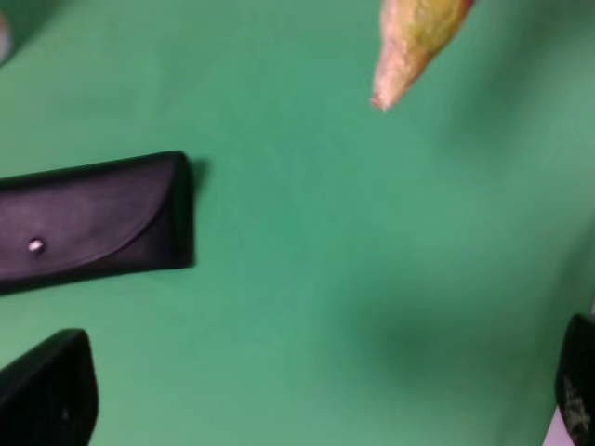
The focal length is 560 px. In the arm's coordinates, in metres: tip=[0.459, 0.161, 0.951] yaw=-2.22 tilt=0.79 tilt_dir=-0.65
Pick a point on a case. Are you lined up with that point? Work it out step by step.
Case: pixel (92, 223)
Spot straight below the gripper: (311, 414)
Error right in the image ~ -0.097 m
Error up in the image ~ 0.080 m
Image right, in the arm's axes = (cos(yaw), sin(yaw)) = (cos(-2.22), sin(-2.22)) = (-0.605, -0.797)
Image up, in the arm's axes = (-sin(yaw), cos(yaw)) = (0.797, -0.605)
Move = error right * image right + error up * image up = -0.097 * (-0.605, -0.797) + 0.080 * (0.797, -0.605) = (0.122, 0.029) m
New position = tip + move = (0.459, 0.161) + (0.122, 0.029) = (0.581, 0.190) m
Distance to move = sqrt(0.122**2 + 0.029**2) = 0.125 m
Lined up (within 0.02 m)? 0.125 >= 0.02, so no
